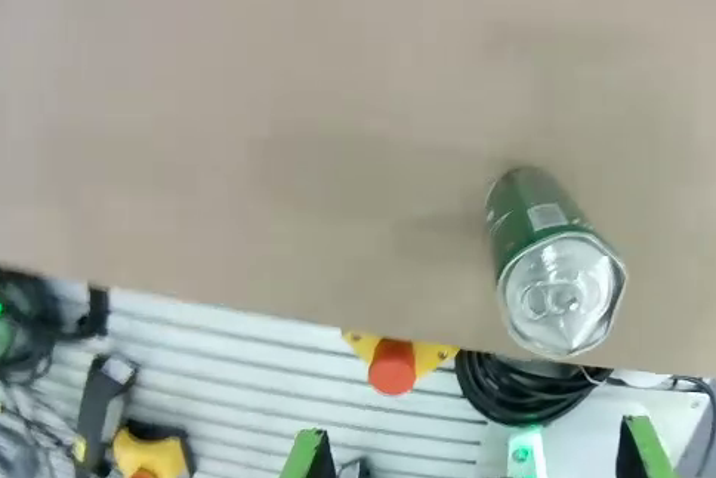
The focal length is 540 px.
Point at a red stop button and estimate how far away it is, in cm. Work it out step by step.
Pixel: (391, 367)
Edges: (392, 339), (392, 394)
Span in pixels = 394 - 339 = 55 px
Real span ≈ 3.9 cm
Distance from the camera = focal length × real span / span in pixels = 540 × 3.9 / 55 = 38.3 cm
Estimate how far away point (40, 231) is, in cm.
36.2
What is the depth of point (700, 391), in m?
0.482
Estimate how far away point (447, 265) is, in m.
0.339
